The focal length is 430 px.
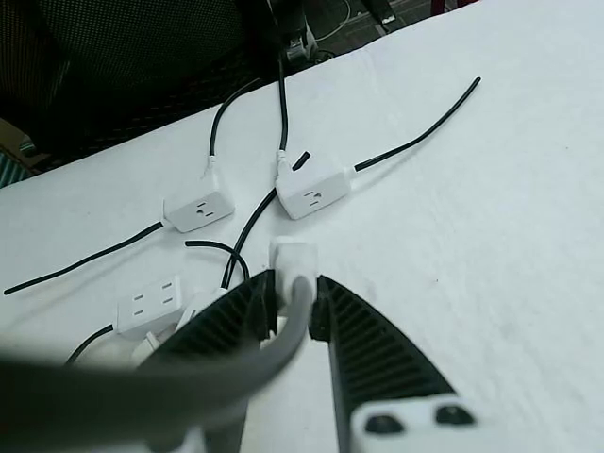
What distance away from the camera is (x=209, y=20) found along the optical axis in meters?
0.535

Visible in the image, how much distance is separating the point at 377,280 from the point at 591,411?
122mm

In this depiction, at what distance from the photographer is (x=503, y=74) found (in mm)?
326

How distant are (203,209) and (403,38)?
23.5 cm

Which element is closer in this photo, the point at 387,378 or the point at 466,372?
the point at 387,378

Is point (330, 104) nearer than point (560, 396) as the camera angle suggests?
No

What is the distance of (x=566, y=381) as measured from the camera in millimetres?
207

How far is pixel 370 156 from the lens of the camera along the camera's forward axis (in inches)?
12.73

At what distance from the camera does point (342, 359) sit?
0.319 feet

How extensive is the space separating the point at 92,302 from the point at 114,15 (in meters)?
0.331

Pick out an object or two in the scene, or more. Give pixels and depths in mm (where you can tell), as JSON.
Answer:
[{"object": "small white plug", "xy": [293, 255]}, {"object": "double outlet", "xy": [151, 302], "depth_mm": 286}]

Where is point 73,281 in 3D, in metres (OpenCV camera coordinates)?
(-0.184, 0.051, 0.355)

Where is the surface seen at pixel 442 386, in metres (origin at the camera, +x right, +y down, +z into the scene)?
(0.029, 0.033, 0.085)

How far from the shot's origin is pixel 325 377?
0.246 metres

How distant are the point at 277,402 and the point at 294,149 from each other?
0.195 meters

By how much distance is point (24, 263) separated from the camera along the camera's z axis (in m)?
0.388

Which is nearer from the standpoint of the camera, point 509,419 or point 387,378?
point 387,378

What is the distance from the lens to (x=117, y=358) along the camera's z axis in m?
0.296
